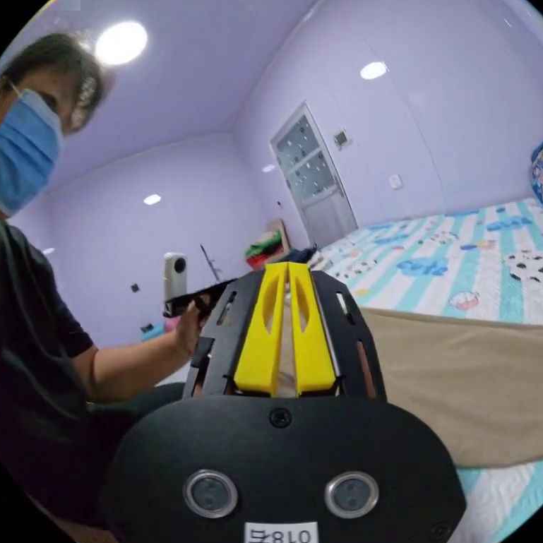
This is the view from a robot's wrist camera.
Q1. For this image, determine the depth of the spot at x=231, y=106. Round it.
A1. 237 cm

Q2. For this image, determine the depth of the spot at x=333, y=128. Round it.
A2. 149 cm

Q3. From the camera's point of view, is the spot at x=416, y=127 more than 200 cm away? Yes or no?
A3. no

Q4. Is the spot at x=126, y=334 less than 140 cm away from where the picture was taken? Yes or no?
A4. no

Q5. Give me the range from the camera to the spot at x=334, y=227. Round it.
A5. 213 cm

Q6. Please report the distance between the lens and the spot at x=437, y=203. Round it.
A6. 105 cm

Q7. Could you check if the spot at x=378, y=201 is closer to the camera than 200 cm? Yes or no?
A7. yes

